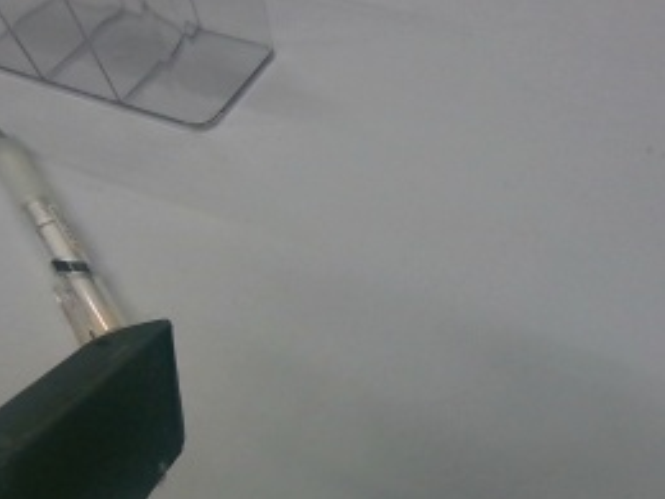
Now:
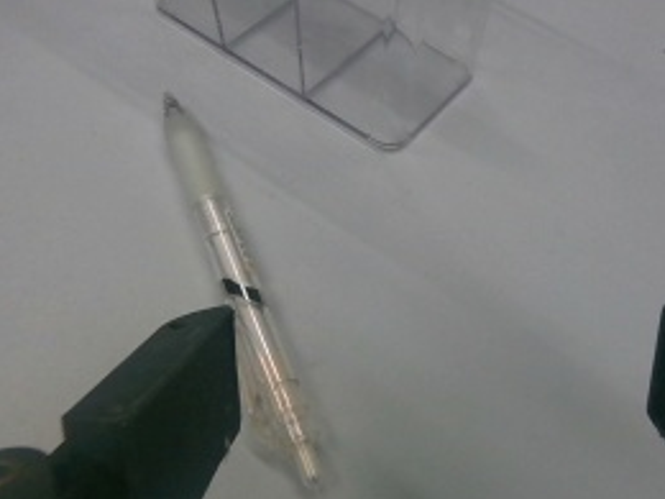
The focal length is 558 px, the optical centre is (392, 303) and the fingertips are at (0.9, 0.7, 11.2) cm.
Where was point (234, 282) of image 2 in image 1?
[62, 261]
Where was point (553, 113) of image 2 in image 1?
[351, 66]
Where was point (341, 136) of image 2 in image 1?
[158, 127]
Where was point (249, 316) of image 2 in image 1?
[78, 286]
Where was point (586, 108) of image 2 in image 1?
[381, 56]
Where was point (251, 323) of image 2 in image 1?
[81, 293]
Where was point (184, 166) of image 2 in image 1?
[9, 179]
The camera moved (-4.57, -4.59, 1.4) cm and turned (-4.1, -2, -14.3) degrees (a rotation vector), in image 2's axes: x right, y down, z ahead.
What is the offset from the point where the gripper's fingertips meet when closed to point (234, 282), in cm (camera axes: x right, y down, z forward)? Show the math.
In image 1: (62, 261)
Lens distortion: small
Without the rotation = (62, 261) rotated by (4.1, 2, 14.3) degrees = (109, 145)
Shift in y = 145 − 282 = -137 px
Pixels from centre = 145 − 303 = -158 px
Depth = (focal length × move down − pixels from centre × move ahead) ÷ shift = (558 × (-4.59) − (-158) × 1.4) ÷ (-137) = (-2561.22 − (-221.2)) ÷ (-137) = -2340.02 ÷ (-137) = 17.1 cm
Right of the camera = (x − centre x) × depth ÷ focal length = (234 − 392) × 17.1 ÷ 558 = -4.8 cm
Down from the camera = (y − centre y) × depth ÷ focal length = (282 − 303) × 17.1 ÷ 558 = -0.6 cm
Offset = (right, down, depth) − fingertips = (-4.8, -0.6, 17.1) − (0.9, 0.7, 11.2) = (-5.7, -1.3, 5.9) cm
Between the fingers? no
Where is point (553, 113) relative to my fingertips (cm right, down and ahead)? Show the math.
In image 1: (351, 66)
Lens distortion: small
Without the rotation = (351, 66) rotated by (4.1, 2, 14.3) degrees = (436, 17)
Shift in x = 436 − 553 = -117 px
Pixels from centre = 436 − 392 = 44 px
Depth = (focal length × move right − pixels from centre × move ahead) ÷ shift = (558 × (-4.57) − 44 × 1.4) ÷ (-117) = (-2550.06 − 61.6) ÷ (-117) = -2611.66 ÷ (-117) = 22.3 cm
Right of the camera = (x − centre x) × depth ÷ focal length = (553 − 392) × 22.3 ÷ 558 = 6.4 cm
Down from the camera = (y − centre y) × depth ÷ focal length = (113 − 303) × 22.3 ÷ 558 = -7.6 cm
Offset = (right, down, depth) − fingertips = (6.4, -7.6, 22.3) − (0.9, 0.7, 11.2) = (5.5, -8.3, 11.1) cm
Between the fingers? no
